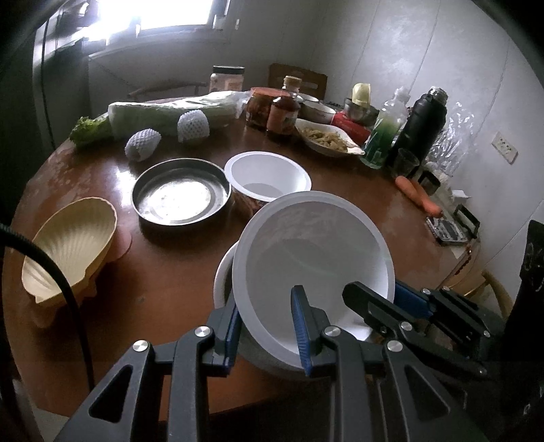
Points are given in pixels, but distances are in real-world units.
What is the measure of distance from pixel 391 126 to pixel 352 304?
45.7 cm

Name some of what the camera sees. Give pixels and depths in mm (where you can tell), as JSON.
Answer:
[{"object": "shallow steel pan", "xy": [180, 197], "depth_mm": 264}, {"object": "empty white cup-noodle tub", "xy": [269, 177], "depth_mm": 299}, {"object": "cream shell-shaped dish", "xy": [71, 245]}, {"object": "white bowl", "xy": [316, 258], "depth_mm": 163}]

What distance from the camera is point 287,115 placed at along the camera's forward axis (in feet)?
1.256

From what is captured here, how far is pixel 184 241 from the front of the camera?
22.5 cm

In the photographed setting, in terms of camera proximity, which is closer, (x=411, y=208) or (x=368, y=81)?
(x=411, y=208)

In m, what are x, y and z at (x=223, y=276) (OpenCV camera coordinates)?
(-0.037, 0.031, 0.162)

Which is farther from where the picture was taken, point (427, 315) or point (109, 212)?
point (109, 212)

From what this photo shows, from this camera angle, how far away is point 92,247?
0.579 feet

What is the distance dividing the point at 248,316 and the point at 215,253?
0.141 m

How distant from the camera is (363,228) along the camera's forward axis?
13.7cm

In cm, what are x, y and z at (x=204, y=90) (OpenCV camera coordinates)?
(-40.8, -91.5, 101.5)

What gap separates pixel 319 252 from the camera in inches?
6.44

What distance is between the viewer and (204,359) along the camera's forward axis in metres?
0.067

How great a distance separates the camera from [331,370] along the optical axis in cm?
6.5

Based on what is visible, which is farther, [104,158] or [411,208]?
[411,208]

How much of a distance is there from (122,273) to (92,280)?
1.73 inches

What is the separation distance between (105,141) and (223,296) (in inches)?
18.03

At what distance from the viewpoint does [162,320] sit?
0.166 m
